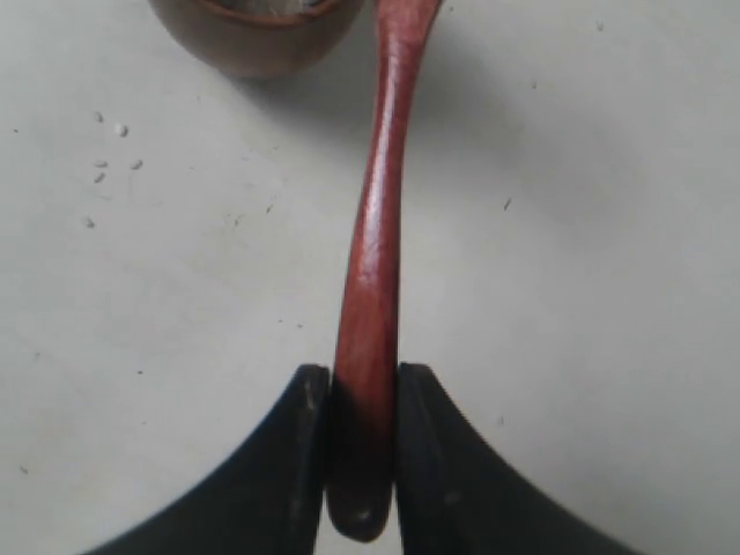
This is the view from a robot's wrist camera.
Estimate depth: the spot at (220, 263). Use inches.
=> Approx. 9.2 inches.
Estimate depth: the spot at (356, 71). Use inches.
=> Approx. 9.3 inches.
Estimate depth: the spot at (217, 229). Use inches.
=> Approx. 9.1 inches.
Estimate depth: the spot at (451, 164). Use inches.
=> Approx. 9.8 inches.
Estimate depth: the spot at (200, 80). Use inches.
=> Approx. 8.8 inches.
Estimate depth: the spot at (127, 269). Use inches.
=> Approx. 8.9 inches.
